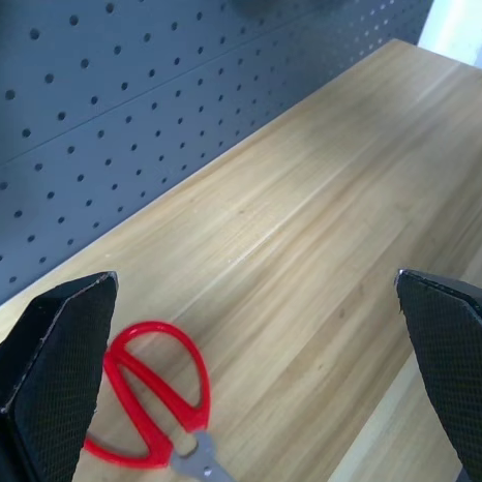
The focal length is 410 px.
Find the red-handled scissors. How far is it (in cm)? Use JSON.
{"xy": [198, 464], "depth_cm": 23.0}
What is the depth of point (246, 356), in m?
0.279
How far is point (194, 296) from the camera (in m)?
0.308
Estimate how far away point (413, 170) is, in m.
0.405
